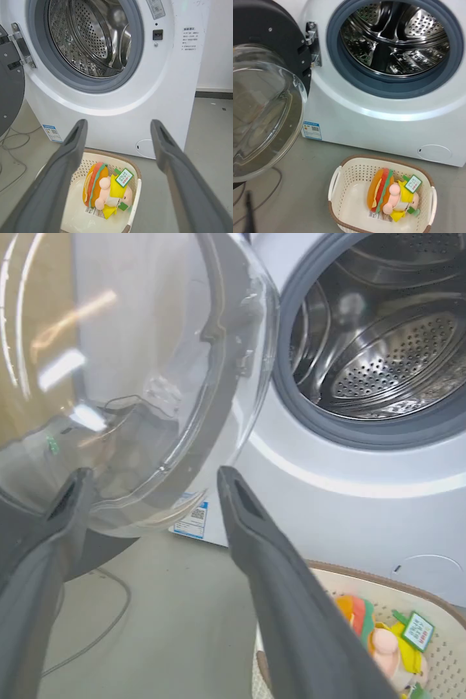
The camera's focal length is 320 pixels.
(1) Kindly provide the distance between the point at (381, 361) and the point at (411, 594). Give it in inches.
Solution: 21.4 in
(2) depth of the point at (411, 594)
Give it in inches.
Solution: 21.8 in
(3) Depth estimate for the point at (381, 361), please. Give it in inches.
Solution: 33.1 in
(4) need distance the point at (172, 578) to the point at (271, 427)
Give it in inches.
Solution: 14.9 in
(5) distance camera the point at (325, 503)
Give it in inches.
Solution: 24.1 in
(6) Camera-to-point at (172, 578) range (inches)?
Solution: 26.5 in
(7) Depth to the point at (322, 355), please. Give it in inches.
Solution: 33.6 in
